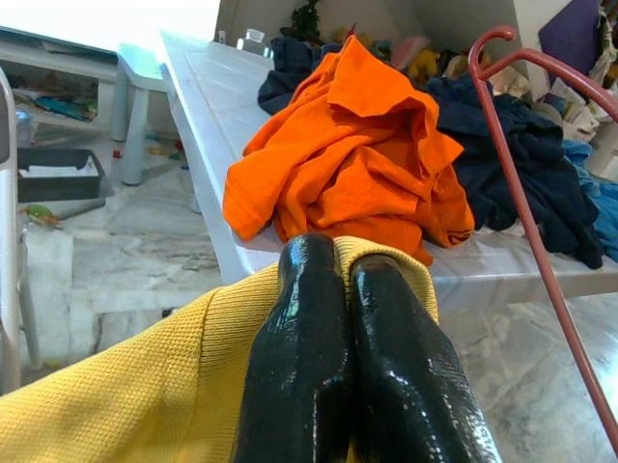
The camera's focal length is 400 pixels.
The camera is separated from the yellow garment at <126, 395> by 9 centimeters.
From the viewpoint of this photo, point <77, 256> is 120 centimeters away.
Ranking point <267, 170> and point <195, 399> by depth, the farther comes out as point <267, 170>.
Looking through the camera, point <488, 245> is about 43 centimeters away.
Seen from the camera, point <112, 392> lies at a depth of 9 centimeters.
